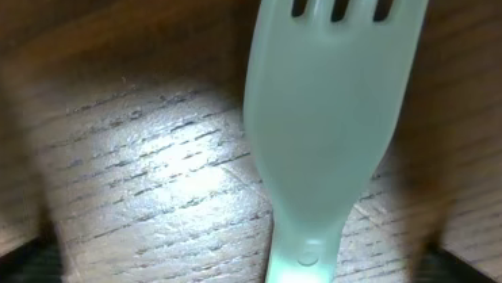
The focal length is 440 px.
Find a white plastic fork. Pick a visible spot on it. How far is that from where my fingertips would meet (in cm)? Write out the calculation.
Where the fingertips would meet: at (234, 277), depth ≈ 9.5 cm
White plastic fork: at (328, 68), depth ≈ 7.4 cm
Ahead = object depth − fingertip depth = 7.4 − 9.5 = -2.1 cm
Right of the fingertips ≈ 1.6 cm
Down from the fingertips ≈ -4.3 cm
Total distance = √(ahead² + right² + down²) = √((-2.1)² + 1.6² + (-4.3)²) = 5.0 cm
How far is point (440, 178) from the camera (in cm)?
8.5
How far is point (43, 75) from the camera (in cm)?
7.8
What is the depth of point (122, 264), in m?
0.10
